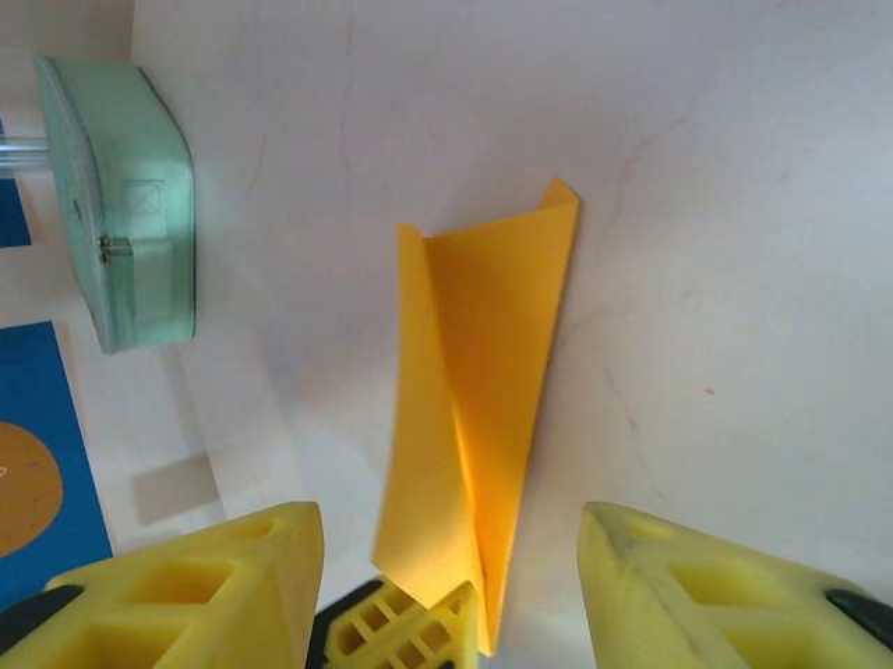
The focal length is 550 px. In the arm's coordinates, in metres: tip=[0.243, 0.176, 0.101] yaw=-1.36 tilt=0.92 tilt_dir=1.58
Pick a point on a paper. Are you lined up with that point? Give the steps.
Paper: pixel (482, 285)
Going straight down, the gripper lands at: (717, 396)
Gap right in the picture ~ -0.092 m
Gap up in the picture ~ 0.015 m
Picture right, in the arm's axes = (cos(yaw), sin(yaw)) = (cos(-1.36), sin(-1.36)) = (0.209, -0.978)
Picture up, in the arm's axes = (-sin(yaw), cos(yaw)) = (0.978, 0.209)
Move = gap right * picture right + gap up * picture up = -0.092 * (0.209, -0.978) + 0.015 * (0.978, 0.209) = (-0.005, 0.093) m
Goal = tip + move = (0.243, 0.176) + (-0.005, 0.093) = (0.238, 0.269) m
Distance to move = sqrt((-0.005)**2 + 0.093**2) = 0.093 m
Lined up (within 0.02 m)? 0.093 >= 0.02, so no
